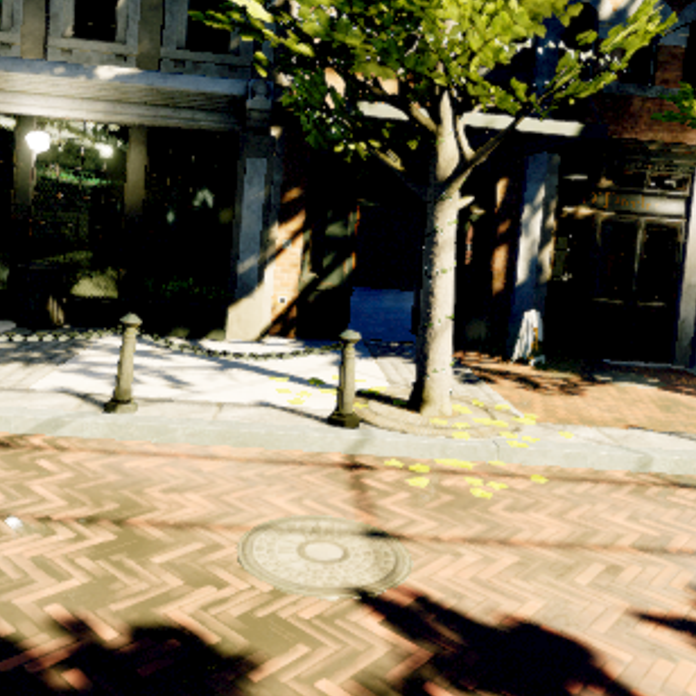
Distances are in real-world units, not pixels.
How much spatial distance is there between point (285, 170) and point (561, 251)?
28.8ft

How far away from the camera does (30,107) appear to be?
971cm

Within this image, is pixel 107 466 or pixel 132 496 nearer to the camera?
pixel 132 496

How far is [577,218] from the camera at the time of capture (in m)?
11.4

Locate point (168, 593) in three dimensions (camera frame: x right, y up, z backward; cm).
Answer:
(-94, -125, -393)

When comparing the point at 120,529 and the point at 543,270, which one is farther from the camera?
the point at 543,270

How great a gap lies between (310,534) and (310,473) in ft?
3.72

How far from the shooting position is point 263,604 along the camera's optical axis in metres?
3.92

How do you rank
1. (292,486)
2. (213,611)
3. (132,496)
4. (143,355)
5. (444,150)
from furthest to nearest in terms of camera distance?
(143,355)
(444,150)
(292,486)
(132,496)
(213,611)

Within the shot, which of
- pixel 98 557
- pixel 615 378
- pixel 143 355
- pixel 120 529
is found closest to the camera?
pixel 98 557

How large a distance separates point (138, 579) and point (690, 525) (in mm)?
3947

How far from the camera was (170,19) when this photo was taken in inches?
389

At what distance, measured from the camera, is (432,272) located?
280 inches

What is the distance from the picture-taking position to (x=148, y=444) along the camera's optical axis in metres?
6.20

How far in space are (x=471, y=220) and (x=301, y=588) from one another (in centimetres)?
819

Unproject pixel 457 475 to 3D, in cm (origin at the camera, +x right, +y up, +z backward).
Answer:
(89, -102, -615)

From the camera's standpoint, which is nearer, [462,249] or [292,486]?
[292,486]

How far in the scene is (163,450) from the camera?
6064mm

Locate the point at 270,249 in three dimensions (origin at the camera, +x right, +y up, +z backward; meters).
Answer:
(-1.18, 1.51, -10.72)

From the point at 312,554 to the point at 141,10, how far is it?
835 centimetres

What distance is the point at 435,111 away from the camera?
22.5ft

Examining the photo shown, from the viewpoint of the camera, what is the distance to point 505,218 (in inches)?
437

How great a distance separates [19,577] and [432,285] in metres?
4.49
